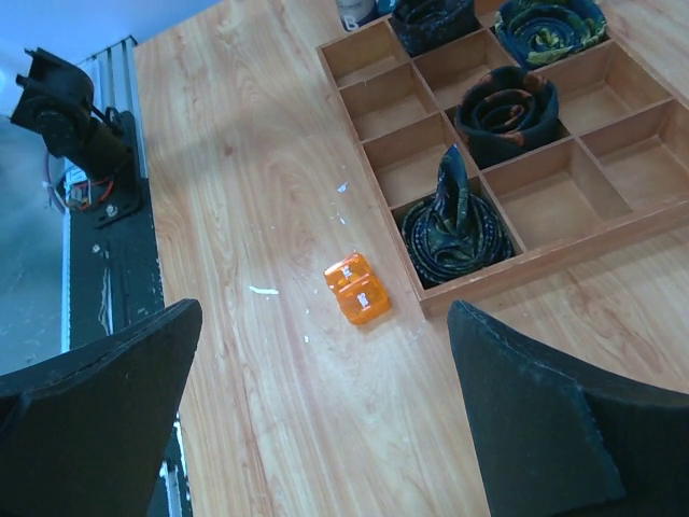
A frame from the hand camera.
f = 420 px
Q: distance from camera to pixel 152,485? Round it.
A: Close to 4 inches.
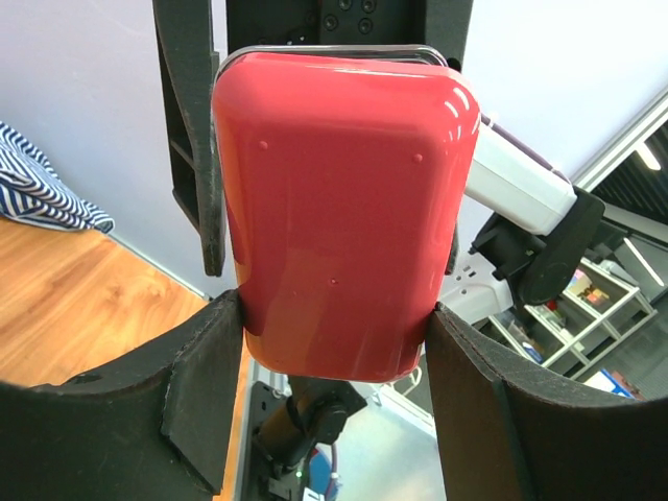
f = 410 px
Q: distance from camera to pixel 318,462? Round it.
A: Close to 21 inches.
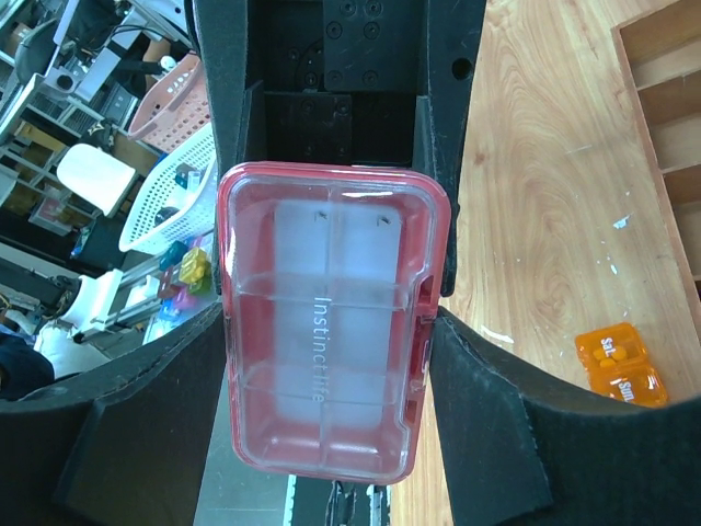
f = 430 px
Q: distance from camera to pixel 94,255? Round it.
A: Close to 150 inches.
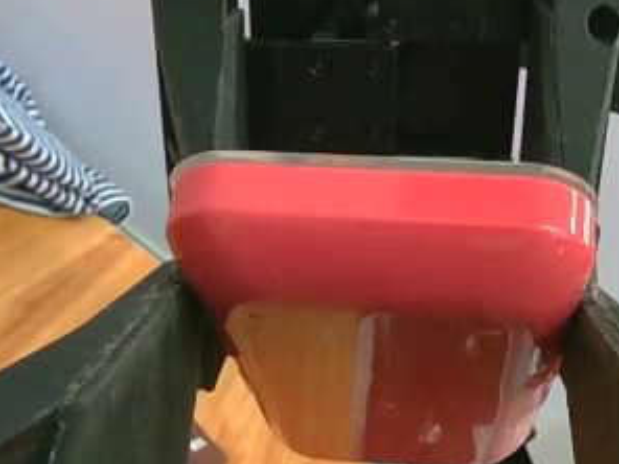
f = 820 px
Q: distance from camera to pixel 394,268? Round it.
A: Close to 5 inches.
